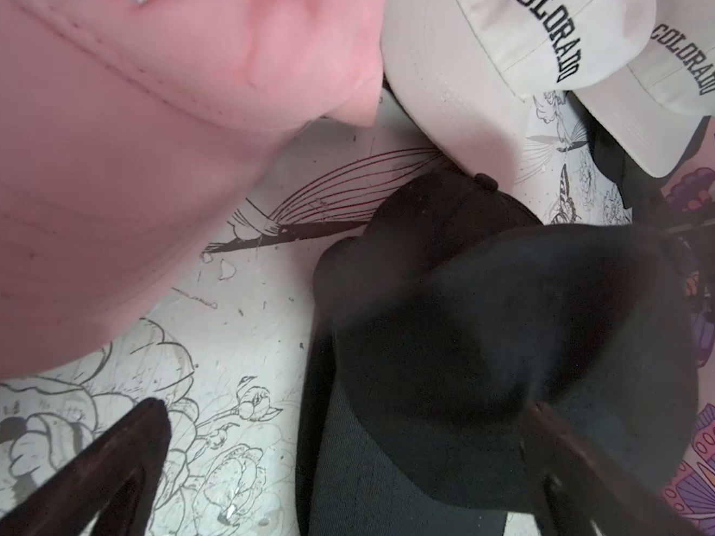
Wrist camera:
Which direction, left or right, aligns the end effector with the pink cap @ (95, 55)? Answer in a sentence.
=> That's left.
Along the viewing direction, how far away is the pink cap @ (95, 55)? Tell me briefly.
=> Approximately 3in.
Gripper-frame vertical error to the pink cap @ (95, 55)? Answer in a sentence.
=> The pink cap @ (95, 55) is 3in up.
